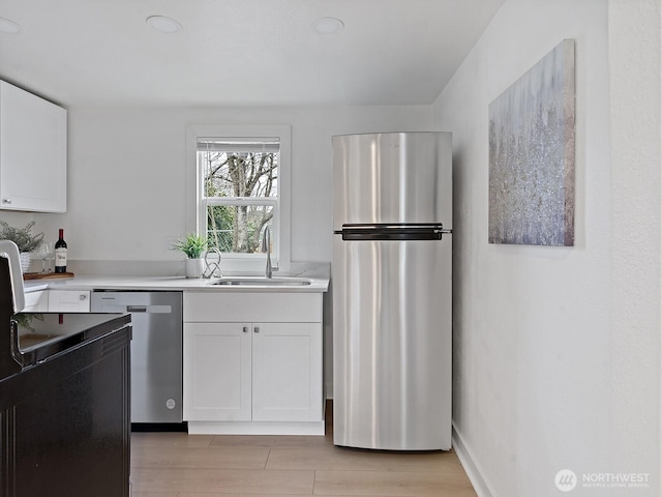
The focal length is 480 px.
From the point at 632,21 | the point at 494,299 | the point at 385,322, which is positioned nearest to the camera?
the point at 632,21

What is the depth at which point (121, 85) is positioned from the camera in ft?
10.2

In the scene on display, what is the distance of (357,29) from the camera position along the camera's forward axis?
225 centimetres

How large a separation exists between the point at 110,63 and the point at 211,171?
1.16 m

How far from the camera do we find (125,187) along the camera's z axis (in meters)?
3.69

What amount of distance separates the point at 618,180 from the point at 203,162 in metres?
3.25

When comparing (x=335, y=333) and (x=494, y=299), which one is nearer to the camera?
(x=494, y=299)

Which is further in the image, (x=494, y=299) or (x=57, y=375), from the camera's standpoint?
(x=494, y=299)

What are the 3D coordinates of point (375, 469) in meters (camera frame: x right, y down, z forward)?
(0.24, 1.17, 2.54)

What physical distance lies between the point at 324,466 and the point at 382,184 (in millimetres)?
1547

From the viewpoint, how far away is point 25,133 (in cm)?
313

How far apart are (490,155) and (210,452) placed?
7.21 feet

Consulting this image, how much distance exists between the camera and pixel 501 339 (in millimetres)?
2049

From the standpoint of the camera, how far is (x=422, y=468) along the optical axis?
8.36ft

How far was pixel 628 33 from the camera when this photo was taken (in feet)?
2.91

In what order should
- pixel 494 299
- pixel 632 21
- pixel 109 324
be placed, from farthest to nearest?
pixel 494 299, pixel 109 324, pixel 632 21

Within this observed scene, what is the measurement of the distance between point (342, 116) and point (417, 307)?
1712 mm

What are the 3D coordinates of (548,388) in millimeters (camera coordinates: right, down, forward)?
(716, 461, 1579)

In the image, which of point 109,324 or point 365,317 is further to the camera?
point 365,317

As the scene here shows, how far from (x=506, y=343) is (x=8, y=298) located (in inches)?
68.2

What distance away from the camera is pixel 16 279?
1.31 meters

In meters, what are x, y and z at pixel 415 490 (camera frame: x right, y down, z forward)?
(0.41, 1.17, 2.33)

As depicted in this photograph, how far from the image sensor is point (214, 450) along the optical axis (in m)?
2.78
